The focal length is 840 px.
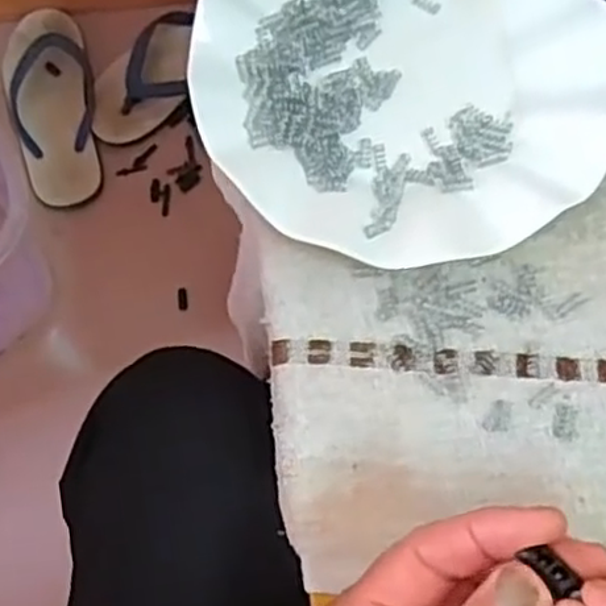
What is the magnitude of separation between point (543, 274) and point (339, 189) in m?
0.097

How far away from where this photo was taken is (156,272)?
0.874 m

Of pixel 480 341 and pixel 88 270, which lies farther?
pixel 88 270

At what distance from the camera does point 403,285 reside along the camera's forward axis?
37.3 centimetres

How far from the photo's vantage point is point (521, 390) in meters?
0.363

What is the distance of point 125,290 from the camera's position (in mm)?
874

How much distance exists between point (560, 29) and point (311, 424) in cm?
21.1

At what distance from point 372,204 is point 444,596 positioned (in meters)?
0.170

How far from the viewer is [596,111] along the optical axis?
38.2 cm

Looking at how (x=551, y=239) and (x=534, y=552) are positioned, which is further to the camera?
(x=551, y=239)

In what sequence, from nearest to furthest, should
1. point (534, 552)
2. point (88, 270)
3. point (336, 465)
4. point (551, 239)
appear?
1. point (534, 552)
2. point (336, 465)
3. point (551, 239)
4. point (88, 270)

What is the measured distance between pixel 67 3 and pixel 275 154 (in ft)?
2.276

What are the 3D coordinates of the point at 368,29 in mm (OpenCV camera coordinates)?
(29, -127, 403)

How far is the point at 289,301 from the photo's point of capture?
36.7cm

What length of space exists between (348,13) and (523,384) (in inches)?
7.40

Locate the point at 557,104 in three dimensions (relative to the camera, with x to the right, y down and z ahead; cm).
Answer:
(11.1, -8.7, 39.0)

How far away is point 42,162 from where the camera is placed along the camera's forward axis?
886 millimetres

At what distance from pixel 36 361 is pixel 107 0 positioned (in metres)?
0.429

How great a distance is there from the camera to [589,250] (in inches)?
15.16

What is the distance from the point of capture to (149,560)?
379mm

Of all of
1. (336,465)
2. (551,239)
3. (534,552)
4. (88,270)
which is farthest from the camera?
(88,270)

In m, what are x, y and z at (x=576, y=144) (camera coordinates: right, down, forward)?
(0.116, -0.068, 0.379)
